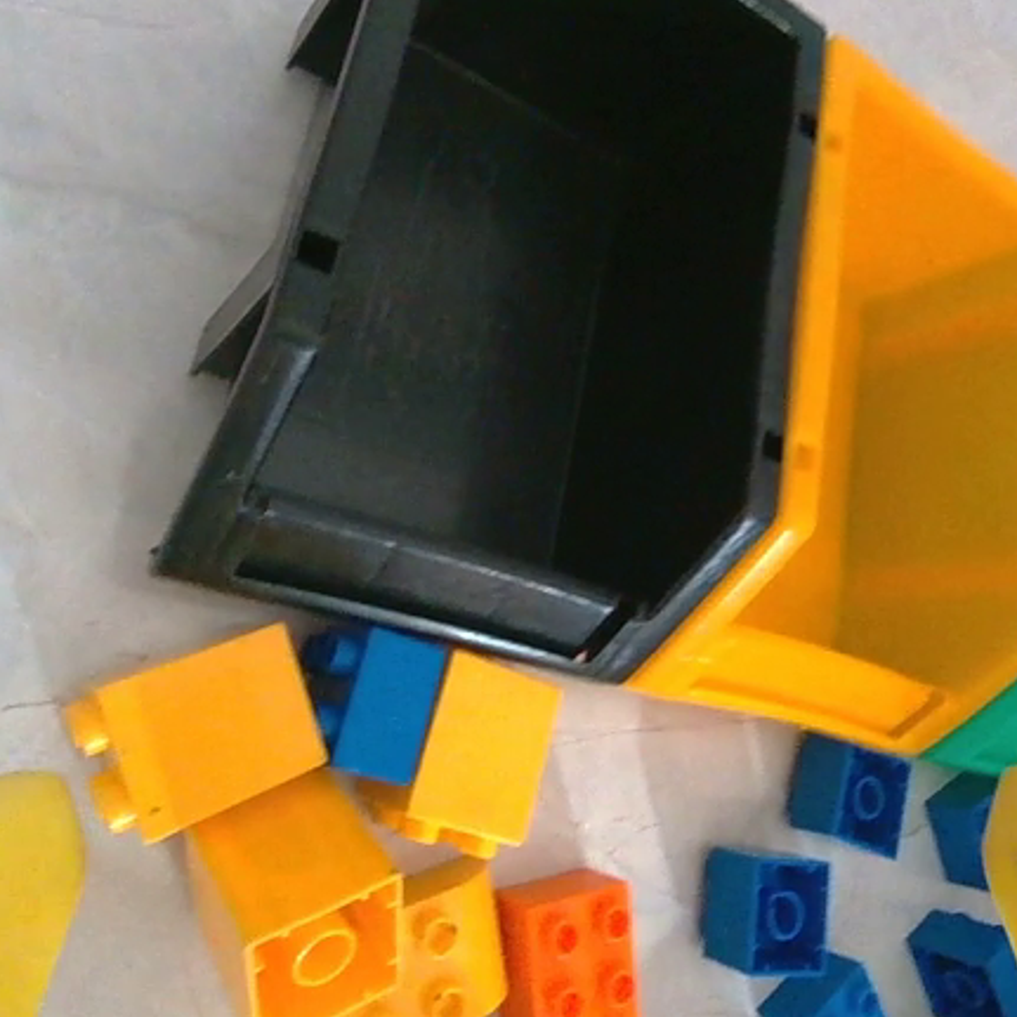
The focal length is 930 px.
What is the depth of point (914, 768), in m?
0.340
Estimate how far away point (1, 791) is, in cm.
8.3
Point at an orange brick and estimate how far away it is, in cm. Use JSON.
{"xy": [567, 926], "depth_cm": 23.3}
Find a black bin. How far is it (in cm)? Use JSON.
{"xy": [499, 440], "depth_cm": 26.5}
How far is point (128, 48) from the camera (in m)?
0.228
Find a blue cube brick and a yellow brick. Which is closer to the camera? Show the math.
Blue cube brick: pixel (765, 900), depth: about 26.8 cm
Yellow brick: pixel (204, 730), depth: about 18.3 cm
Compare the depths: 18.3 < 26.8
Answer: yellow brick
